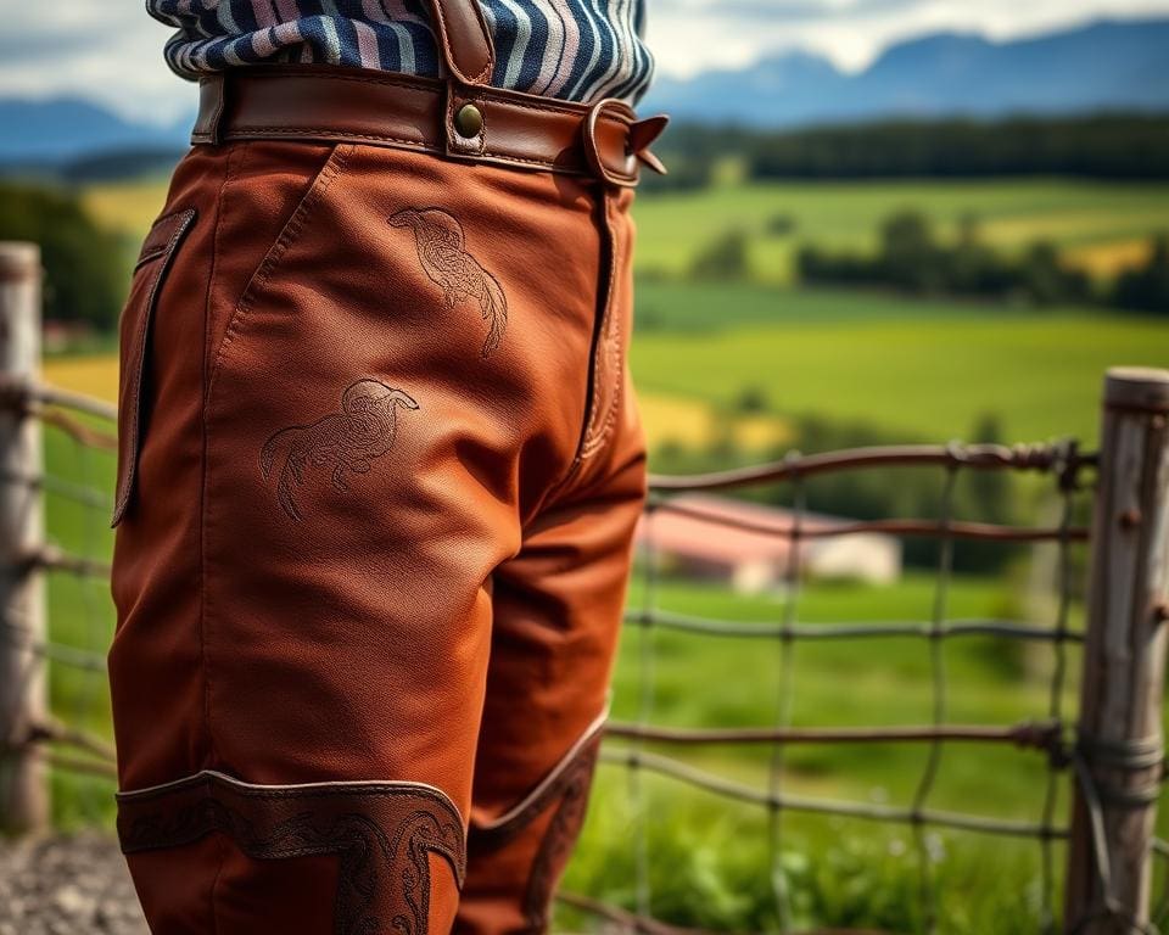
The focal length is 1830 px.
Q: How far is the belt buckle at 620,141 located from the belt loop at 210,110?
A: Approx. 0.29 meters.
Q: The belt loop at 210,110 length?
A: Approx. 0.05 meters.
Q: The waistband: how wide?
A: Approx. 0.05 meters.
